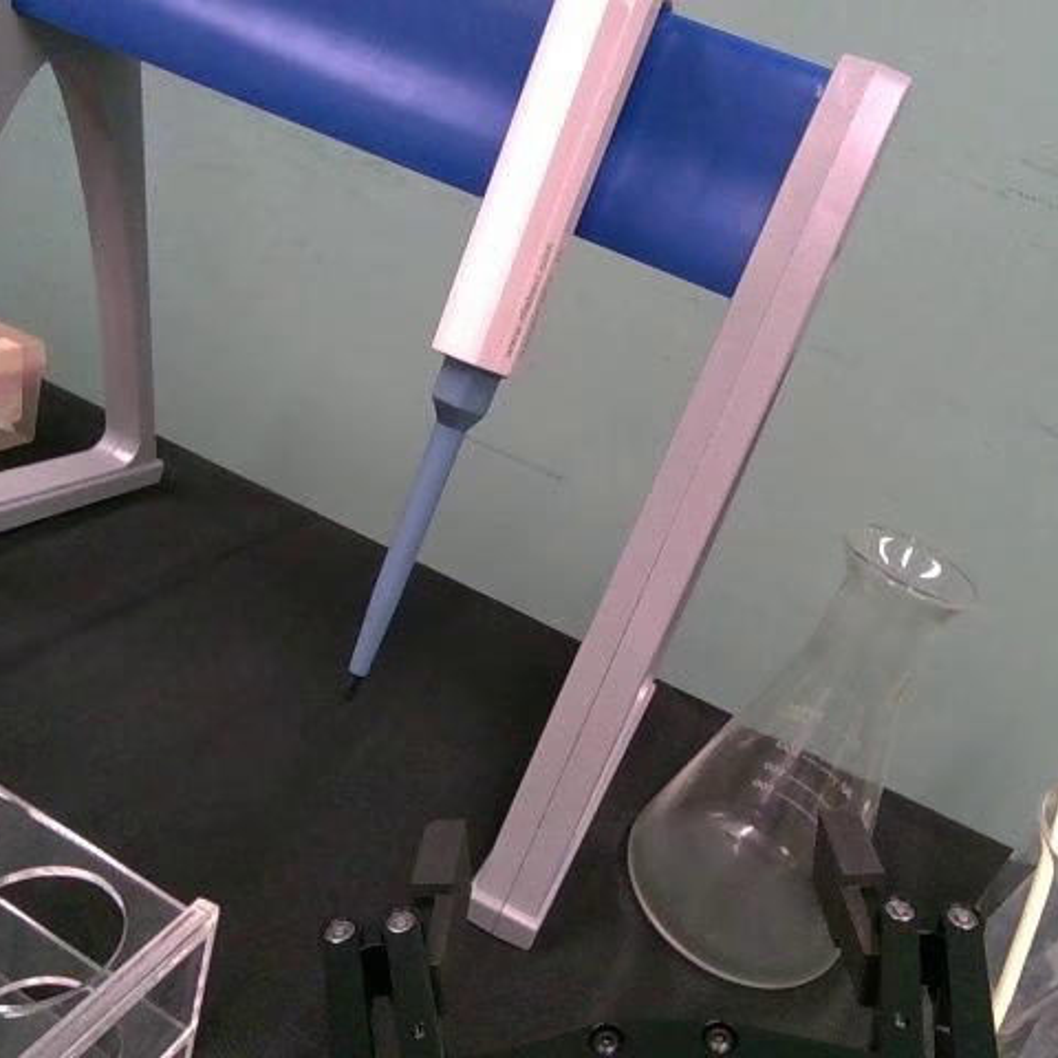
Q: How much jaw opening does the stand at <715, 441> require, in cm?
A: That'd be about 2.2 cm.
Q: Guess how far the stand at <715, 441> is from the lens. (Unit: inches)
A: The camera is 9.6 in from the stand at <715, 441>.
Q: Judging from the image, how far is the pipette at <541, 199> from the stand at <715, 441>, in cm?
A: 8.0 cm
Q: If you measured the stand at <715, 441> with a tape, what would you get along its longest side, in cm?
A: It's 27.9 cm long.
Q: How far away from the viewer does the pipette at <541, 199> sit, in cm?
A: I'd estimate 22.6 cm.
